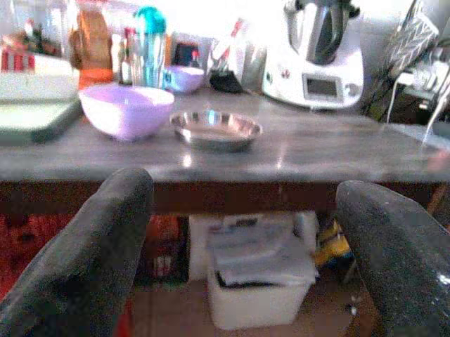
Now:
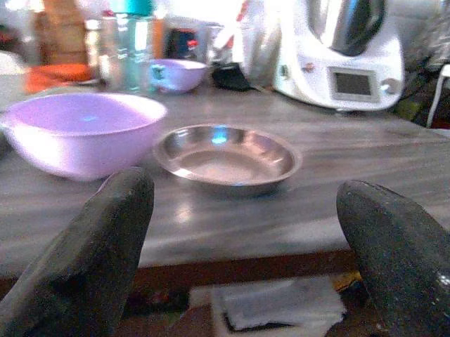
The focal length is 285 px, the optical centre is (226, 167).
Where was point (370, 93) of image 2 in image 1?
[335, 94]
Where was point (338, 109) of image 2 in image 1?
[311, 108]
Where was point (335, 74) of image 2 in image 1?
[307, 79]
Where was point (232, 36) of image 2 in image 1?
[227, 48]
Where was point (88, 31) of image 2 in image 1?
[112, 43]
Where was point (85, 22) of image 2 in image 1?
[110, 37]
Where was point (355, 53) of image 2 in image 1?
[324, 63]
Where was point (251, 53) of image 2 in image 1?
[243, 62]
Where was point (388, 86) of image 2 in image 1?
[350, 89]
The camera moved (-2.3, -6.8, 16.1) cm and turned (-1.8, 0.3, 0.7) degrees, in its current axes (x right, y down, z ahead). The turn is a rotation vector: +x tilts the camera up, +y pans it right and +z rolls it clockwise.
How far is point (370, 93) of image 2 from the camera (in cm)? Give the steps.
In image 1: (335, 94)
Lens distortion: small
Without the rotation = (335, 94) rotated by (1.8, -0.3, -0.7) degrees = (333, 83)
Shift in x = 333 - 370 = -37 px
Pixels from centre = 333 - 226 = 107 px
Depth = (focal length * move right - pixels from centre * move ahead) / shift = (285 * (-2.3) - 107 * 16.1) / (-37) = (-655.5 - 1722.7) / (-37) = -2378.2 / (-37) = 64.3 cm
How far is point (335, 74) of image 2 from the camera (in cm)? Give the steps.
In image 1: (307, 79)
Lens distortion: small
Without the rotation = (307, 79) rotated by (1.8, -0.3, -0.7) degrees = (305, 68)
Shift in x = 305 - 335 = -30 px
Pixels from centre = 305 - 226 = 79 px
Depth = (focal length * move right - pixels from centre * move ahead) / shift = (285 * (-2.3) - 79 * 16.1) / (-30) = (-655.5 - 1271.9) / (-30) = -1927.4 / (-30) = 64.2 cm
